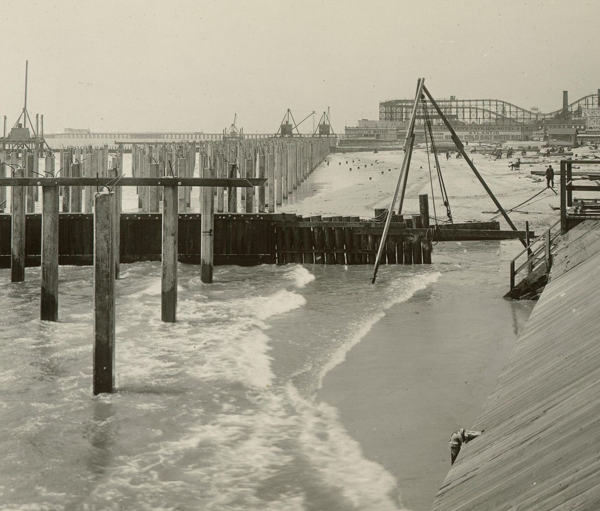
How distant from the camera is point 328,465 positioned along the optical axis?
781 centimetres

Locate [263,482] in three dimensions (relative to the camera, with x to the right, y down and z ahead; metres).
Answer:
(-0.37, 2.26, 7.50)

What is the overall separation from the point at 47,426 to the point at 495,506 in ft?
21.8

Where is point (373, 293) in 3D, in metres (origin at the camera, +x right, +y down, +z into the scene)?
(1.60, 0.83, 16.33)

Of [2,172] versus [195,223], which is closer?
[195,223]

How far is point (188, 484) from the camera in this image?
24.5 ft

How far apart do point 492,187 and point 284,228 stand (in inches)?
831

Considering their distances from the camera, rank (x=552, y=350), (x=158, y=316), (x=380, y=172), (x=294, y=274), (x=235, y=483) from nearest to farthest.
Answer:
(x=552, y=350)
(x=235, y=483)
(x=158, y=316)
(x=294, y=274)
(x=380, y=172)

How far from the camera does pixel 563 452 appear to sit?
13.1 feet

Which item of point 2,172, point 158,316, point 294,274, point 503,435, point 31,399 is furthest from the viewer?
point 2,172

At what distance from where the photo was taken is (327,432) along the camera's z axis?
8.65 meters

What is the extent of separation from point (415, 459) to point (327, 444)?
1047 mm

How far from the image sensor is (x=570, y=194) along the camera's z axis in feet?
49.5

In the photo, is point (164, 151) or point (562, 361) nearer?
point (562, 361)

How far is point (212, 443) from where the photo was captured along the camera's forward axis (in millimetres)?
8477

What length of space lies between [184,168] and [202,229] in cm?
452

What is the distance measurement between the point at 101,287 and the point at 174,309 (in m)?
3.68

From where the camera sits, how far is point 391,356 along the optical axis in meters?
11.5

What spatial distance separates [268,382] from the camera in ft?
34.9

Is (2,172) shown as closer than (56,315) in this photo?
No

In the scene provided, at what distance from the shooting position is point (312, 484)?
741 cm

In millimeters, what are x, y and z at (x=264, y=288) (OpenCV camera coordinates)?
(-807, 759, 17172)

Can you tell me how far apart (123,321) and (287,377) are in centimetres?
486
